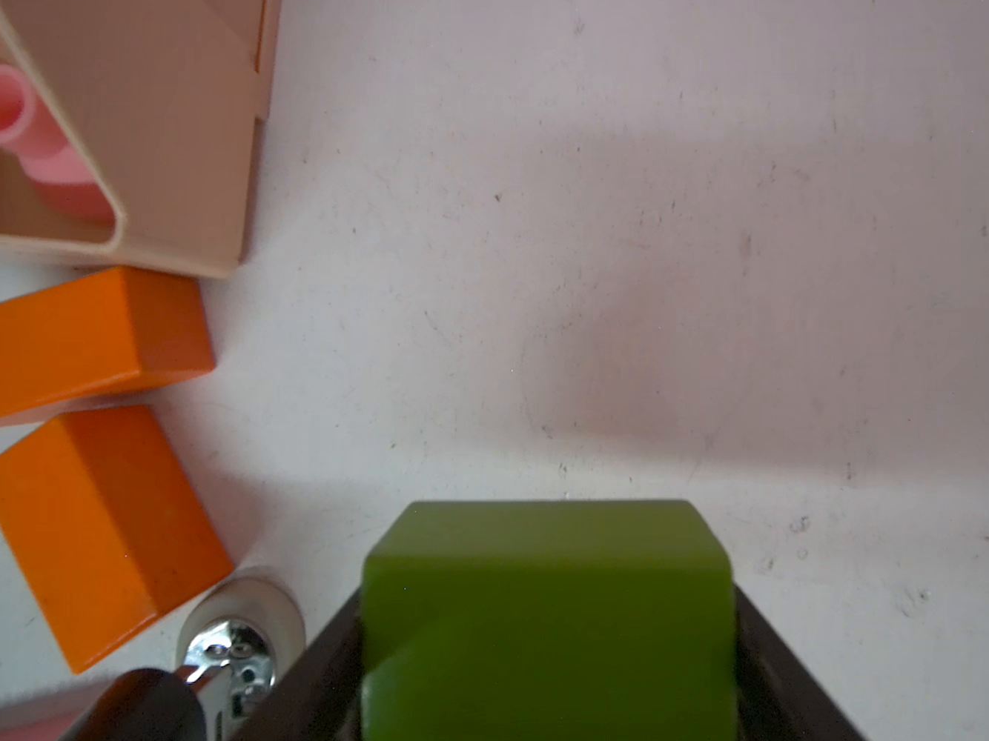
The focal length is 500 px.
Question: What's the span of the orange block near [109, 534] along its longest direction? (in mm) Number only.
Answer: 58

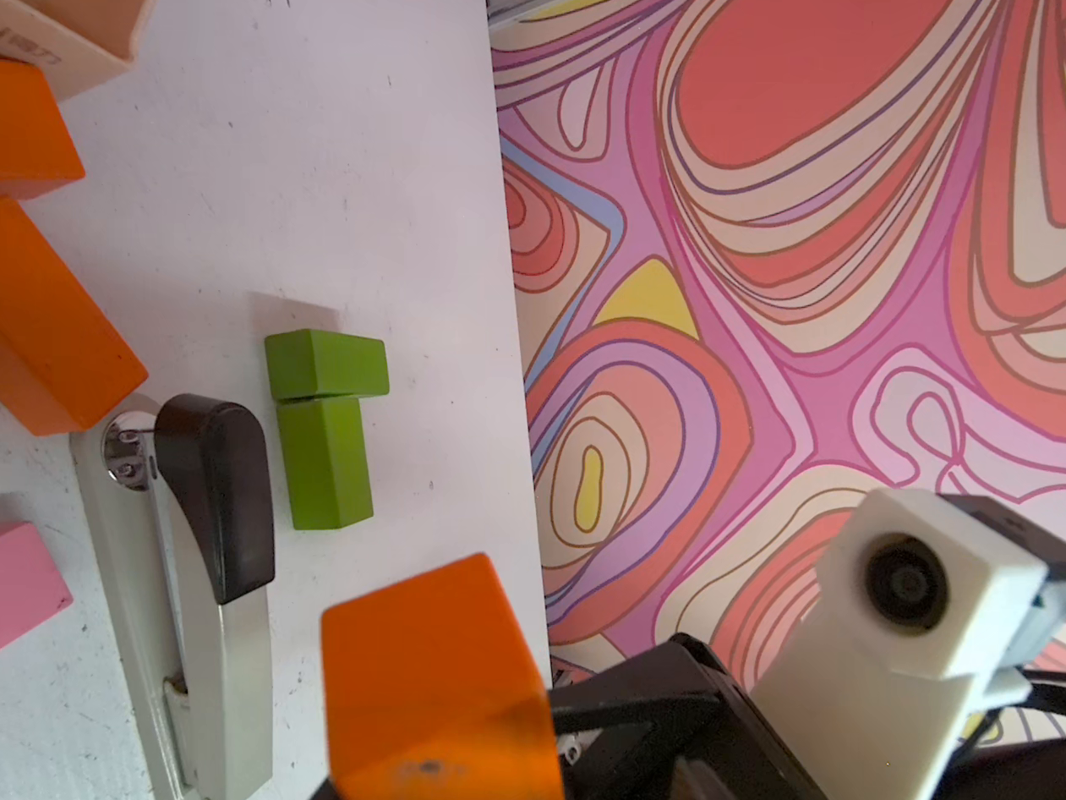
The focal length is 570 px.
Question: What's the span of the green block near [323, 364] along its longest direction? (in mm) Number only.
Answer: 63

